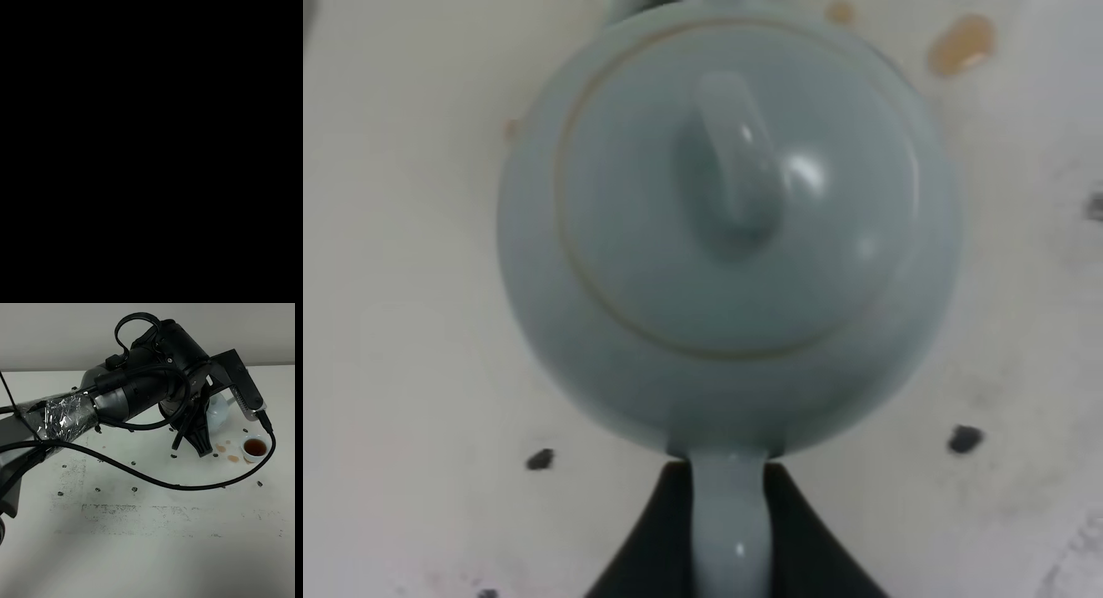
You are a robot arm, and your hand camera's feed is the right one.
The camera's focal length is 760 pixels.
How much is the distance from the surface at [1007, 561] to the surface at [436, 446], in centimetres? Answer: 23.6 centimetres
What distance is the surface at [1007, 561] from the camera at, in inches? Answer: 9.8 inches
